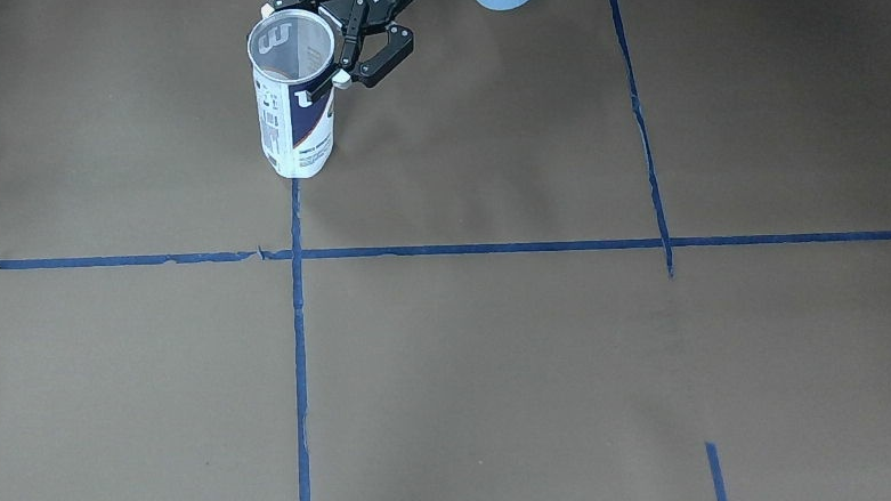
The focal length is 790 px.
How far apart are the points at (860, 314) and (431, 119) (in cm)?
49.9
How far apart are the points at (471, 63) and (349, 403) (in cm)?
41.6
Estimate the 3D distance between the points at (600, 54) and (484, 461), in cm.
49.6
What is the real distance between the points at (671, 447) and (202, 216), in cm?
52.6
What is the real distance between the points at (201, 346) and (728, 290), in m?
0.558
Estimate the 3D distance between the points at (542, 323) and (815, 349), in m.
0.282
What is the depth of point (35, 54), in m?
0.918
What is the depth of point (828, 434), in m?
0.781
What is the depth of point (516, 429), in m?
0.774
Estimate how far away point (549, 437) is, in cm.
76.8
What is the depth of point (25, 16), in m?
0.936
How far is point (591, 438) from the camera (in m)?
0.768
